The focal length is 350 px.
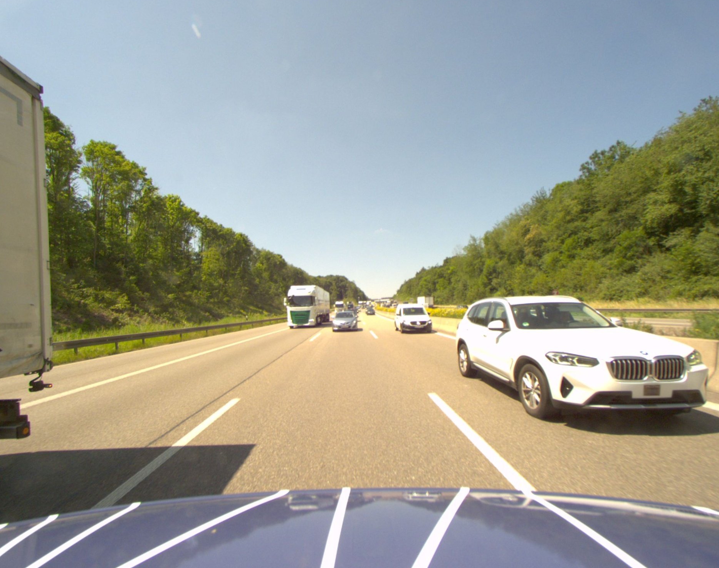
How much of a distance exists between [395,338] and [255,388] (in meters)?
12.1

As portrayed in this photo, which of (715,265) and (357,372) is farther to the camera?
(715,265)

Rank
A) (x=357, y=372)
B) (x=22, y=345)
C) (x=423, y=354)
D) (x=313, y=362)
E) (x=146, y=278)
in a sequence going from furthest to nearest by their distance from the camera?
1. (x=146, y=278)
2. (x=423, y=354)
3. (x=313, y=362)
4. (x=357, y=372)
5. (x=22, y=345)

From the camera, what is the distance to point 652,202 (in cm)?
4562

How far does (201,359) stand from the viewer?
41.4 feet

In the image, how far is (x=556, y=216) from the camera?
7431 centimetres

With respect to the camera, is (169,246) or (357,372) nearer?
(357,372)

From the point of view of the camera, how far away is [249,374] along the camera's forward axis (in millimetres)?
9095

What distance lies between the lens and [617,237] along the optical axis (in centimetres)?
5656

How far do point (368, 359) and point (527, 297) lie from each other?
201 ft

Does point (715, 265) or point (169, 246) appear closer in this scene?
point (715, 265)

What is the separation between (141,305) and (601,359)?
5516cm

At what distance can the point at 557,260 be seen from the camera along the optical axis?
211 ft

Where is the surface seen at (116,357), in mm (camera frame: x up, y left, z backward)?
(-3097, 10246, -14123)

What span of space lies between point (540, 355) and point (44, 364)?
6335 millimetres

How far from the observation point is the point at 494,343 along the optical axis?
20.1ft

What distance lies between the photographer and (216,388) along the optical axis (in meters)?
7.60

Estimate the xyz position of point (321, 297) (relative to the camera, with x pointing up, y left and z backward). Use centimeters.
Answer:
(-152, 409, -3605)

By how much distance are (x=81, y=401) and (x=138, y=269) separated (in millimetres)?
54353

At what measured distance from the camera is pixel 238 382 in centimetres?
824

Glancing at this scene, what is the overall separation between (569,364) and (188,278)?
8279cm

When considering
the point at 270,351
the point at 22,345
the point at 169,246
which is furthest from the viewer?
the point at 169,246

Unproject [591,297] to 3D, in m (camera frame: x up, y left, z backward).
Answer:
(-2.13, -32.04, -49.99)
